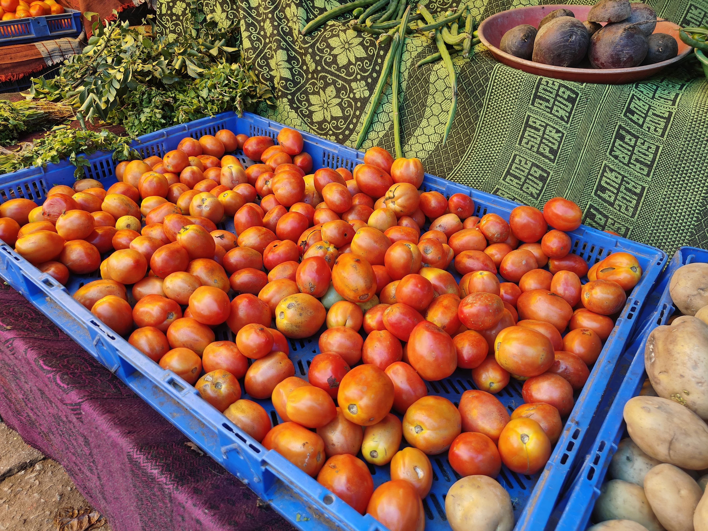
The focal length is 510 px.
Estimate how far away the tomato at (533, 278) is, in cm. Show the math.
Edges: (519, 280), (552, 279)
Actual size ≈ 4.4 cm
Size in pixels = √((552 − 519)² + (280 − 279)²) = 33 px
Depth = focal length × actual size ÷ size in pixels = 510 × 4.4 ÷ 33 = 68.0 cm
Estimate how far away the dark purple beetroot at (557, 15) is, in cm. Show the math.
Edges: (537, 28), (574, 14)
Actual size ≈ 7.2 cm
Size in pixels = √((574 − 537)² + (28 − 14)²) = 40 px
Depth = focal length × actual size ÷ size in pixels = 510 × 7.2 ÷ 40 = 91.8 cm
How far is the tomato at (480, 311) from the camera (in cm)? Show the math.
Edges: (457, 311), (503, 311)
Actual size ≈ 5.1 cm
Size in pixels = 503 − 457 = 46 px
Depth = focal length × actual size ÷ size in pixels = 510 × 5.1 ÷ 46 = 56.5 cm
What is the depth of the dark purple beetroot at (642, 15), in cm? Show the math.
Edges: (630, 5), (655, 25)
Actual size ≈ 5.5 cm
Size in pixels = √((655 − 630)² + (25 − 5)²) = 32 px
Depth = focal length × actual size ÷ size in pixels = 510 × 5.5 ÷ 32 = 87.7 cm
